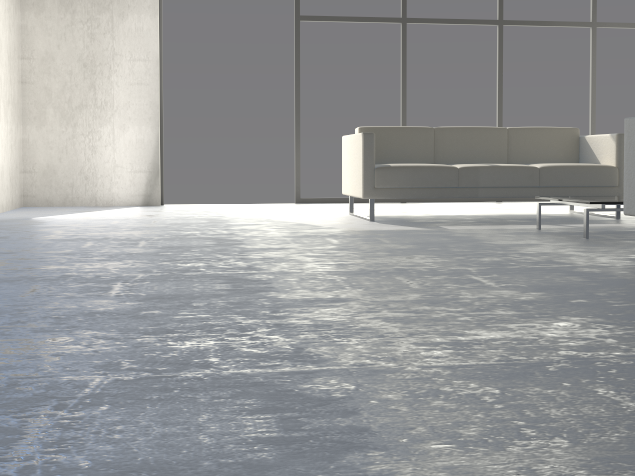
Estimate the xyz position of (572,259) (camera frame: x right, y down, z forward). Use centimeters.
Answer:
(104, 9, 361)

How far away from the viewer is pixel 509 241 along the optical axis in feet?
14.5

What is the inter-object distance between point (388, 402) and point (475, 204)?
22.4 ft

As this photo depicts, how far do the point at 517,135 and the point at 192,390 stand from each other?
17.8 ft

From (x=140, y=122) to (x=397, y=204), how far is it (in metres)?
2.46

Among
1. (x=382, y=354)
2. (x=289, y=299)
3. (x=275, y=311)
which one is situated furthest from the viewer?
(x=289, y=299)

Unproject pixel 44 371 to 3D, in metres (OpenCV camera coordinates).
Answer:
(-0.52, 0.25, 1.71)

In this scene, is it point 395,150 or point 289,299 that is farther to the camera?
point 395,150

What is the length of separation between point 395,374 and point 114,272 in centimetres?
178

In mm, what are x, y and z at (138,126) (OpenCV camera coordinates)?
(-1608, -1003, 7933)

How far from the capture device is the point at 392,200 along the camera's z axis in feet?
27.9

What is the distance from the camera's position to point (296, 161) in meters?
8.33

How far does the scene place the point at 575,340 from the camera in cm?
199

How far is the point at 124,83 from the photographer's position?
310 inches

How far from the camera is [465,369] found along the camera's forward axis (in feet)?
5.64

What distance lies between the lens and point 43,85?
7.79 metres

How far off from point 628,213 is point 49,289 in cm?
252

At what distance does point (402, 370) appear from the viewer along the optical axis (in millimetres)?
1711

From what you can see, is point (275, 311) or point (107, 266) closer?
point (275, 311)

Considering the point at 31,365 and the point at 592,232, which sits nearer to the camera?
the point at 31,365

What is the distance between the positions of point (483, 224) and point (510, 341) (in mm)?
3687

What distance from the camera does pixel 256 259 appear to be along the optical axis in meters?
3.63

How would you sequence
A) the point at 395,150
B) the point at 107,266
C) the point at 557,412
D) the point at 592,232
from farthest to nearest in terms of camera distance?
the point at 395,150, the point at 592,232, the point at 107,266, the point at 557,412
